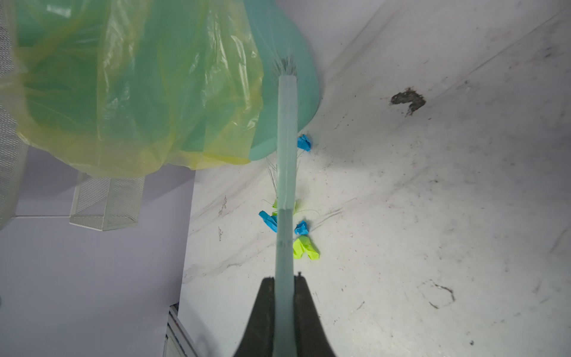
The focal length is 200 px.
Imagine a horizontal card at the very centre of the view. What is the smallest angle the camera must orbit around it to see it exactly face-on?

Around 45 deg

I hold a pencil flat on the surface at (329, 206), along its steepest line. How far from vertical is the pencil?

Around 90 deg

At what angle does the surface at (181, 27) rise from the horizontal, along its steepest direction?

Around 77 deg

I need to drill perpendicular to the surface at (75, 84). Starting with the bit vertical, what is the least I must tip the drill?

Around 53 deg

